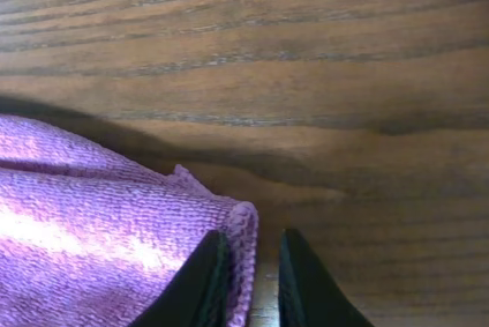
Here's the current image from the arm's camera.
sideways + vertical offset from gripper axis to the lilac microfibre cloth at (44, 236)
left by 7.4 centimetres, then down by 2.2 centimetres
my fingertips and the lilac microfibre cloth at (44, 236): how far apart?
8.3 centimetres
